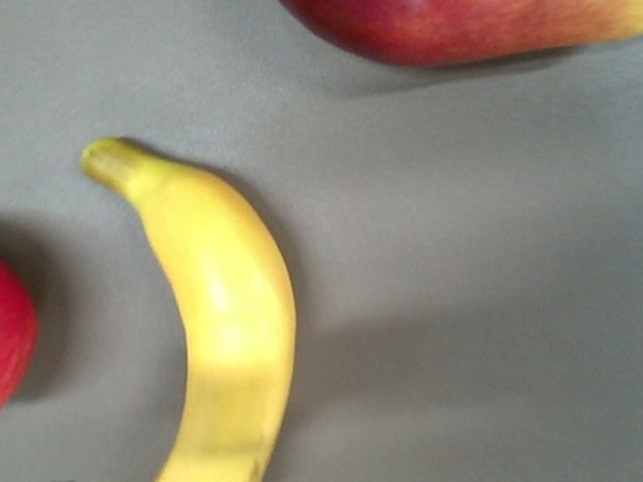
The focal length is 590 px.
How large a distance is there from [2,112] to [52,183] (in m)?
0.031

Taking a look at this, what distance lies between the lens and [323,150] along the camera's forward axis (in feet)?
0.703

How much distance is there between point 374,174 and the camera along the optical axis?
215mm

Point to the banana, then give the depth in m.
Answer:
[211, 364], 0.190 m

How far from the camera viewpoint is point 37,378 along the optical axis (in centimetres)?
23.1

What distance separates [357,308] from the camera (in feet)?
0.728

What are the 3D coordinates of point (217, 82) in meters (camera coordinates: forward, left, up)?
(0.213, 0.037, 0.056)

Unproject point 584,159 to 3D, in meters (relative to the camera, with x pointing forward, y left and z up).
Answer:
(0.210, -0.091, 0.028)

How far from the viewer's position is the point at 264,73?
8.32 inches

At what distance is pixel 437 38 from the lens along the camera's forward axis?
0.166 m

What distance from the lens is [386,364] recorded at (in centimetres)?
22.4

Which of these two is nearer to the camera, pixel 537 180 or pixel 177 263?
pixel 177 263

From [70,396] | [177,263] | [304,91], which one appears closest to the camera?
[177,263]

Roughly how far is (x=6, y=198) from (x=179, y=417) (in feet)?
0.359

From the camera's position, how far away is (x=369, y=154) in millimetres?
214

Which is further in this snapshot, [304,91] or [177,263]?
[304,91]

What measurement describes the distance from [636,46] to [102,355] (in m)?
0.223

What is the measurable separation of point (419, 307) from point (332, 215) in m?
0.048
